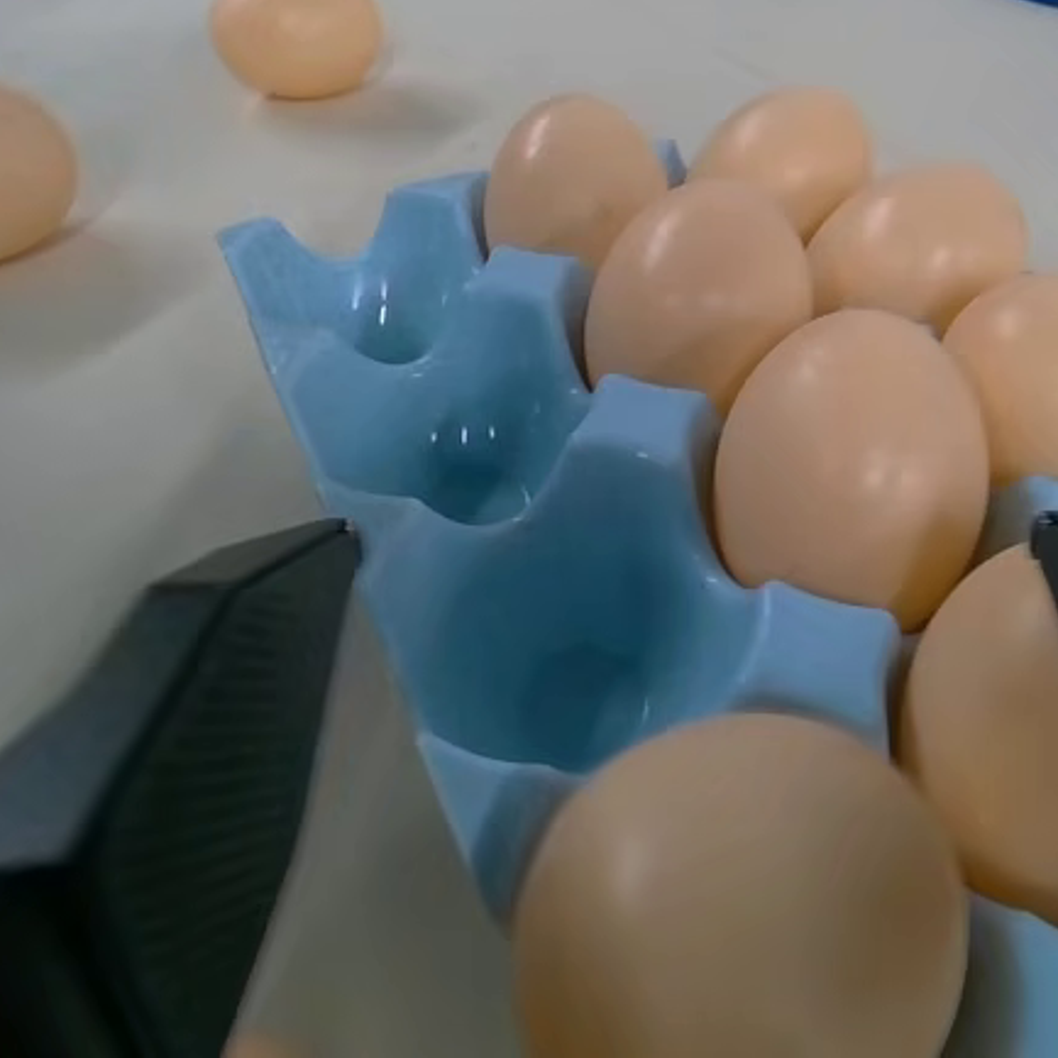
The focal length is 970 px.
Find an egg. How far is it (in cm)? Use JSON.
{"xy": [746, 893], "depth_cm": 8.9}
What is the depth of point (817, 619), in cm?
12.8
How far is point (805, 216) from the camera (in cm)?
21.7
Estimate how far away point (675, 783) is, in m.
0.099
